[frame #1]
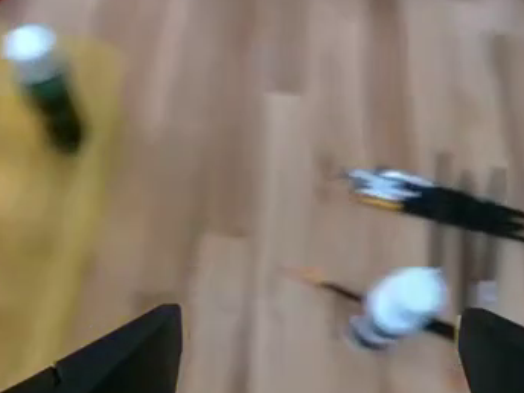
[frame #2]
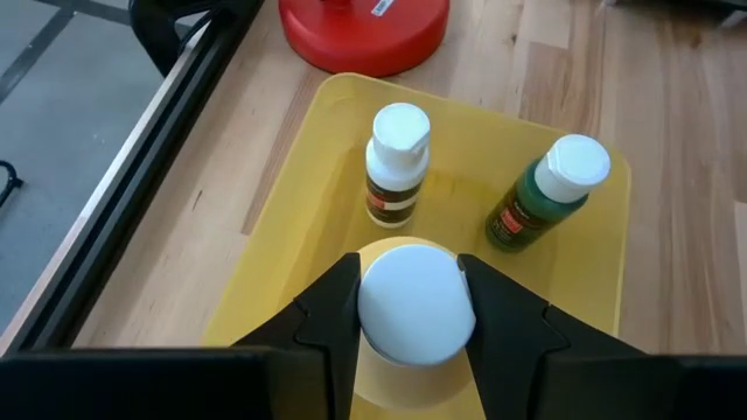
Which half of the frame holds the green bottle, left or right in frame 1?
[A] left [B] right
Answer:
A
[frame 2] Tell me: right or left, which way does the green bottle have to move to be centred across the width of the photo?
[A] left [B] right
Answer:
A
